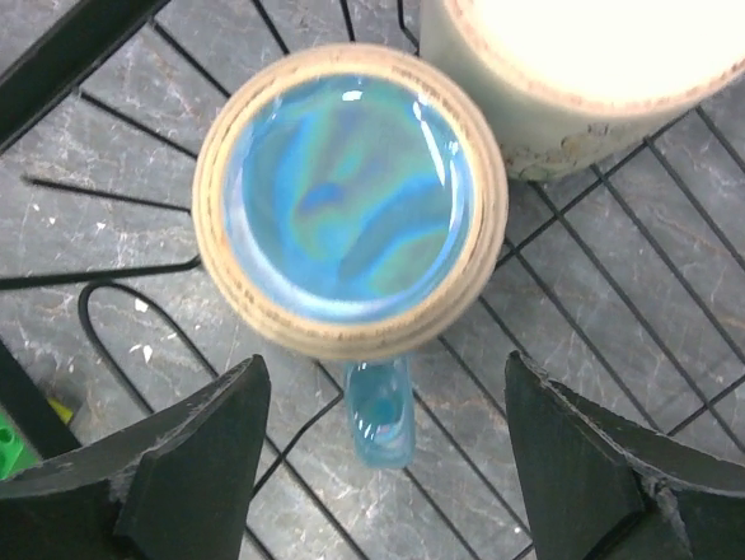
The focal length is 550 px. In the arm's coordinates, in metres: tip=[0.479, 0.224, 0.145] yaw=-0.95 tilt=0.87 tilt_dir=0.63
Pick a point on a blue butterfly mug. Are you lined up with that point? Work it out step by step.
Blue butterfly mug: pixel (351, 183)
Spot straight below the gripper: (385, 369)
Error right in the image ~ -0.009 m
Error up in the image ~ 0.048 m
Image right, in the arm's axes = (cos(yaw), sin(yaw)) = (cos(-0.95), sin(-0.95)) = (0.582, -0.813)
Image up, in the arm's axes = (-sin(yaw), cos(yaw)) = (0.813, 0.582)
Move = error right * image right + error up * image up = -0.009 * (0.582, -0.813) + 0.048 * (0.813, 0.582) = (0.034, 0.035) m
Target = tip + move = (0.479, 0.224) + (0.034, 0.035) = (0.513, 0.259) m
Length of the move = sqrt(0.034**2 + 0.035**2) = 0.049 m
Lined up (within 0.02 m)? 0.049 >= 0.02, so no
